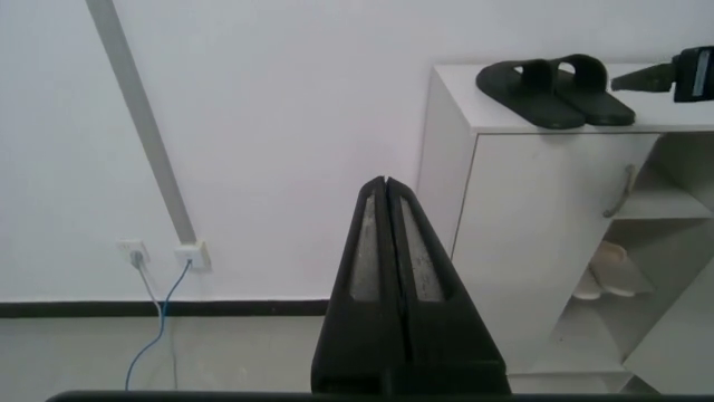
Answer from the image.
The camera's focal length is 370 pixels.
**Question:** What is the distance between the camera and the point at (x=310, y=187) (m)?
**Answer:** 0.774 meters.

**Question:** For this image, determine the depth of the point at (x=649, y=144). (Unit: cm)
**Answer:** 44.6 centimeters.

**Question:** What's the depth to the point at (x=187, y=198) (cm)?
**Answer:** 77.8 centimeters.

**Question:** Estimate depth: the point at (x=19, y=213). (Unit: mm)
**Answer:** 790 millimeters.

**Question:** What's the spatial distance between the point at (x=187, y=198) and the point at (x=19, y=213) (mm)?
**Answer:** 378 millimeters.

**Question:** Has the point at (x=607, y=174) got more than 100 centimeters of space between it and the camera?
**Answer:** No.

